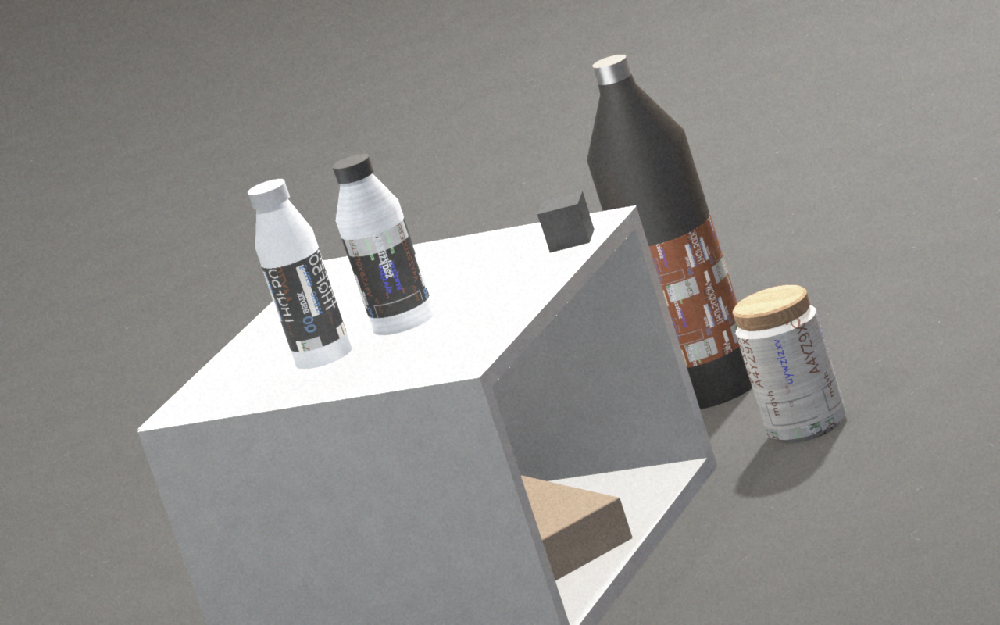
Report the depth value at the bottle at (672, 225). around 3.60 meters
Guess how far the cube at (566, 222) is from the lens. around 3.38 meters
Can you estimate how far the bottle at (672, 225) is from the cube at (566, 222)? around 0.24 meters
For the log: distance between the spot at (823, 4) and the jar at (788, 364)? around 1.42 meters
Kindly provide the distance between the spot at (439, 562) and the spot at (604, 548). around 0.19 meters
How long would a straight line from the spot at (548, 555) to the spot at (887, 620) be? around 0.34 meters
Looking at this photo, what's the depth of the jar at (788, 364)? around 3.47 meters
